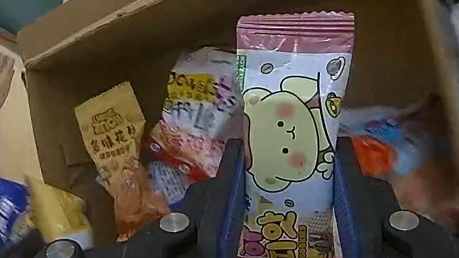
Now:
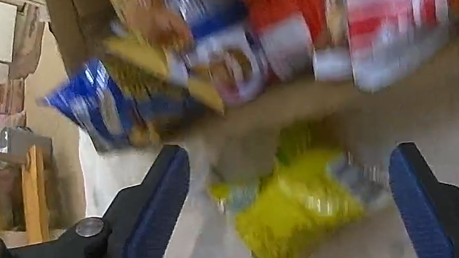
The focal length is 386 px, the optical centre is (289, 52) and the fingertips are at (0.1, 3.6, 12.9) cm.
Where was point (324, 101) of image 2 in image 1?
out of view
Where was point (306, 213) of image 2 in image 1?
out of view
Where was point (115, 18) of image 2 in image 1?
[100, 178]
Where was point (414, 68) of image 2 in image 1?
out of view
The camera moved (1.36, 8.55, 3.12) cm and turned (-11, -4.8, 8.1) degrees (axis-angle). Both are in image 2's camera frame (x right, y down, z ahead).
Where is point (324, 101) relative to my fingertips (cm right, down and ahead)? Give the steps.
Match in image 1: out of view, so can't triangulate
Estimated depth ≈ 16.4 cm
Right of the camera = (x − centre x) × depth ÷ focal length = (324 − 289) × 16.4 ÷ 386 = 1.5 cm
Down from the camera = (y − centre y) × depth ÷ focal length = (101 − 52) × 16.4 ÷ 386 = 2.1 cm
Offset = (right, down, depth) − fingertips = (1.5, 2.1, 16.4) − (0.1, 3.6, 12.9) = (1.4, -1.5, 3.5) cm
Is that point where the fingertips would close? no
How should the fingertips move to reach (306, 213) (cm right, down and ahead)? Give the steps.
Match in image 1: out of view, so can't triangulate
Estimated depth ≈ 18.2 cm
Right of the camera ≈ 0.9 cm
Down from the camera ≈ 8.1 cm
Offset = (right, down, depth) − fingertips = (0.9, 8.1, 18.2) − (0.1, 3.6, 12.9) = (0.8, 4.5, 5.3) cm
Is that point where the fingertips would close? no
